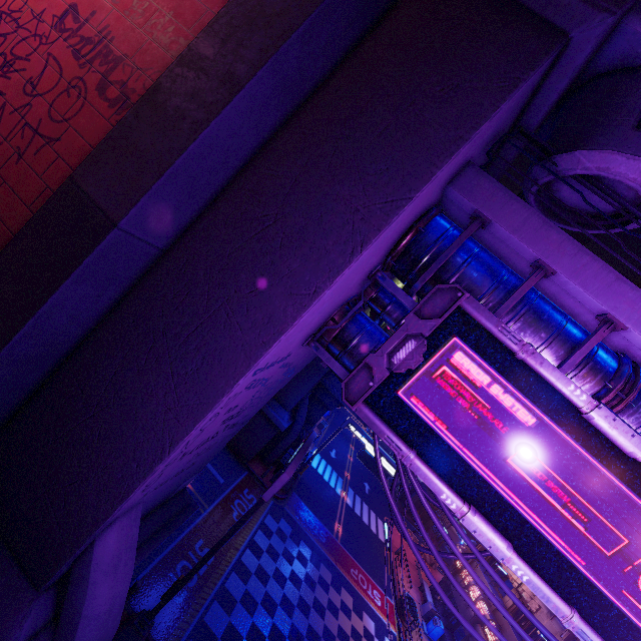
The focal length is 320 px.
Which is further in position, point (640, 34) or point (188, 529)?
point (188, 529)

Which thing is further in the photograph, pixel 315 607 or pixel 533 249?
pixel 315 607

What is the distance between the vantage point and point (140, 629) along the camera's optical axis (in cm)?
966

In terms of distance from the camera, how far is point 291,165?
5.75 metres

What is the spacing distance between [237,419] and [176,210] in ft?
16.9

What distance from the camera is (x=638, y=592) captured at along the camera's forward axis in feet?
17.3

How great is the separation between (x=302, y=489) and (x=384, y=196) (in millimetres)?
26457

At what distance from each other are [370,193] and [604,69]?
544 centimetres

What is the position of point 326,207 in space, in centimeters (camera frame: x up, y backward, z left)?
(196, -558, -10)

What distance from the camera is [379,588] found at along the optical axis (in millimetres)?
23250

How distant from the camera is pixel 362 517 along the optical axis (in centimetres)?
3080

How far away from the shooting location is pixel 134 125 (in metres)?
4.92

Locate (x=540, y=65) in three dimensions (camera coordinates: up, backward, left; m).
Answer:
(4.21, -5.30, -3.63)

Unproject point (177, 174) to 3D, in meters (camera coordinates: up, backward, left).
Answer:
(2.25, -4.94, 2.20)

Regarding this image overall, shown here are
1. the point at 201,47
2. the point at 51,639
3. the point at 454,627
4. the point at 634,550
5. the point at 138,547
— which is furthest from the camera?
the point at 454,627

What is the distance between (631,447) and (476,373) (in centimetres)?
247

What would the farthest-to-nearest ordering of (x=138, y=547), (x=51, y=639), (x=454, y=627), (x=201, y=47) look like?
(x=454, y=627) > (x=138, y=547) > (x=51, y=639) > (x=201, y=47)

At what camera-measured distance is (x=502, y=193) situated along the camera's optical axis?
627 cm

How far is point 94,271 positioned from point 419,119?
5.93 metres

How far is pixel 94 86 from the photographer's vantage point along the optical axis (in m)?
5.50

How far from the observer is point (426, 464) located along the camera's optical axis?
6.07m

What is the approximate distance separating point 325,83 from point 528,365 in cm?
619

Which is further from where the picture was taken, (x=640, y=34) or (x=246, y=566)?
(x=246, y=566)
